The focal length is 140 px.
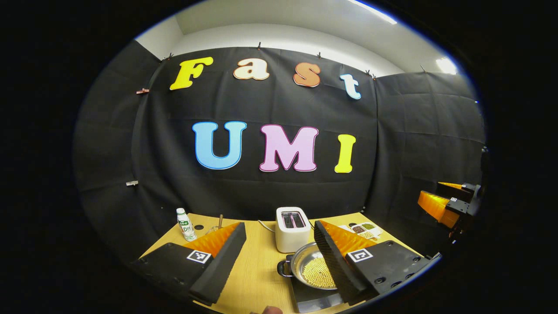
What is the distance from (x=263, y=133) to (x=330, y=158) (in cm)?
47.8

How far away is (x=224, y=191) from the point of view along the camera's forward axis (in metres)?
0.80

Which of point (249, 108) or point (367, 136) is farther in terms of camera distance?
point (367, 136)

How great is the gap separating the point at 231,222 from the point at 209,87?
939 mm

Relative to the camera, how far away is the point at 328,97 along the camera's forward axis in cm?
85.2

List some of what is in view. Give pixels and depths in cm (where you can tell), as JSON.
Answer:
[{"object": "shallow steel pot", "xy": [312, 270]}, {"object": "dark loop handle", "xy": [281, 267]}, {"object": "bottle", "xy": [186, 223], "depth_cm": 42.9}, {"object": "dark induction cooktop", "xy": [314, 298]}, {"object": "toaster", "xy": [292, 228], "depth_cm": 47.1}, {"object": "wooden table", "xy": [256, 262], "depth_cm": 41.0}]

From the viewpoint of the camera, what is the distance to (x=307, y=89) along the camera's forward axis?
2.685 ft

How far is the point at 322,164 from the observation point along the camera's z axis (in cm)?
90.7

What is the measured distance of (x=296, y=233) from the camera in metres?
0.45

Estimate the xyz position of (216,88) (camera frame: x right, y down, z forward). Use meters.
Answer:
(-0.409, -0.505, 0.702)

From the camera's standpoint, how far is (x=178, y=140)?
2.262 feet

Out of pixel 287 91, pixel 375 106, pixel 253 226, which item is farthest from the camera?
pixel 375 106

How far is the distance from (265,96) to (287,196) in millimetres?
735

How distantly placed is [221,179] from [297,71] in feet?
3.10

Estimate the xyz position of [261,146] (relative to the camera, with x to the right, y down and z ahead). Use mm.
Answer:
(-117, -89, 815)

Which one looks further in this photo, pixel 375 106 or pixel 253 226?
pixel 375 106

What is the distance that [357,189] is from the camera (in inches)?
39.68

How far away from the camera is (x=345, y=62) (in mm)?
867
